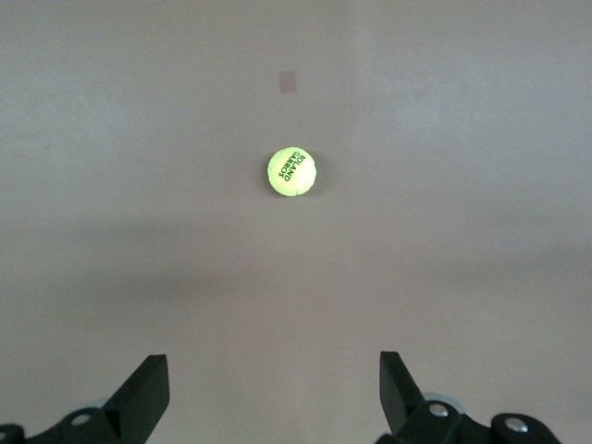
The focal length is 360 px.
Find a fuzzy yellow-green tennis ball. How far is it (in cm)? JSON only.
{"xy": [290, 170], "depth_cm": 48.2}
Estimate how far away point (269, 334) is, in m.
0.588
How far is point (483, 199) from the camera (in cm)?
55.7
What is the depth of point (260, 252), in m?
0.563
